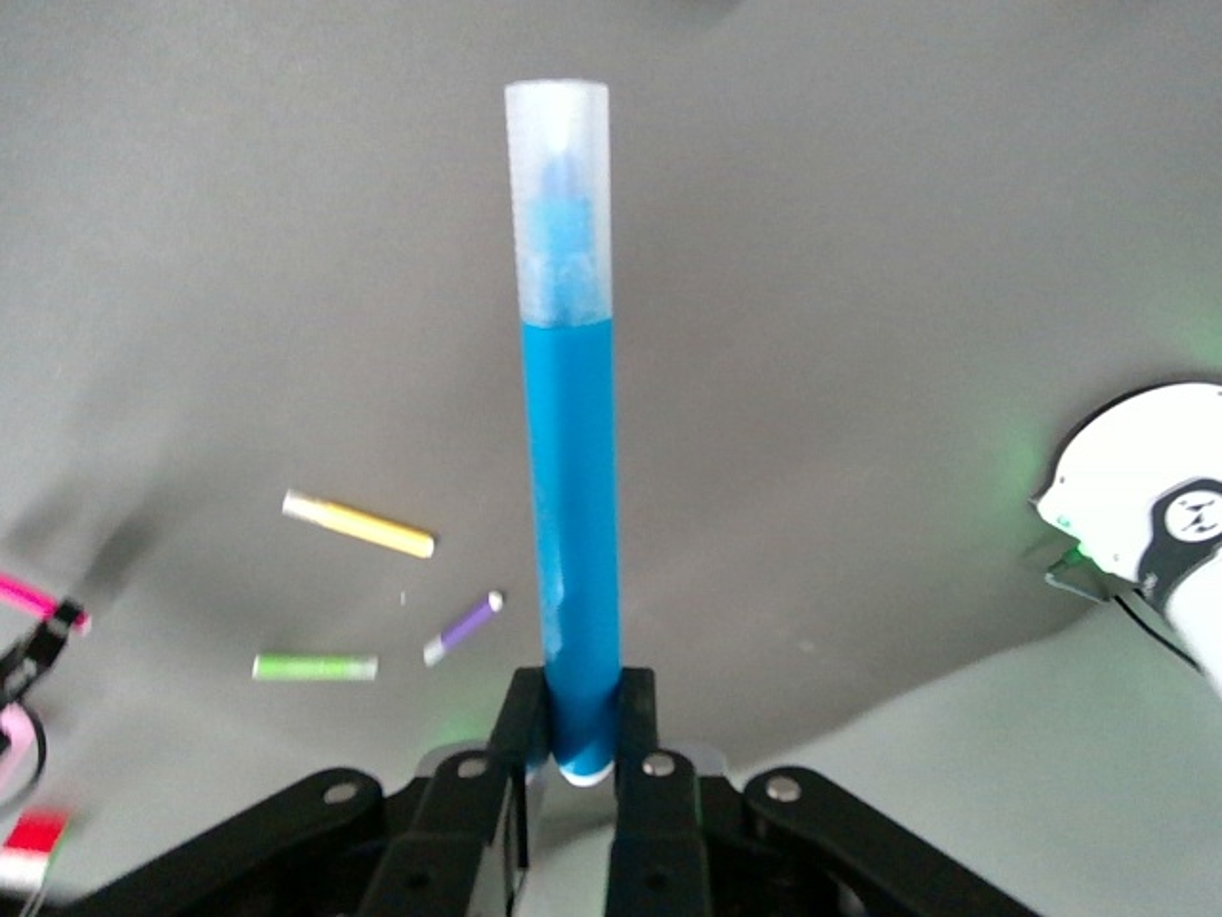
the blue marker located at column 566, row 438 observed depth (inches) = 4.7
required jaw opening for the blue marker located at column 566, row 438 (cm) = 1.5
